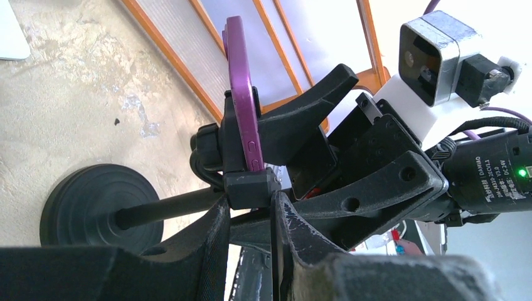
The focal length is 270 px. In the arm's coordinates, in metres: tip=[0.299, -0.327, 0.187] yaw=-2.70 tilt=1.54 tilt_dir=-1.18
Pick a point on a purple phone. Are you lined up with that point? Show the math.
Purple phone: at (233, 32)
Where the gripper would land if lowered vertically: (63, 252)
Gap right in the image ≈ -0.073 m (measured parallel to the ground, though from here the point appears right of the landing spot)
Gap up in the image ≈ 0.029 m
Image right, in the arm's axes = (cos(yaw), sin(yaw)) = (cos(-2.70), sin(-2.70)) = (-0.904, -0.427)
Image up, in the arm's axes = (-sin(yaw), cos(yaw)) = (0.427, -0.904)
Move = gap right × image right + gap up × image up = -0.073 × (-0.904, -0.427) + 0.029 × (0.427, -0.904) = (0.078, 0.005) m
New position = tip + move = (0.299, -0.327) + (0.078, 0.005) = (0.377, -0.322) m
Distance to move = √(0.078² + 0.005²) = 0.078 m
Lined up (within 0.02 m)? 0.078 ≥ 0.02, so no
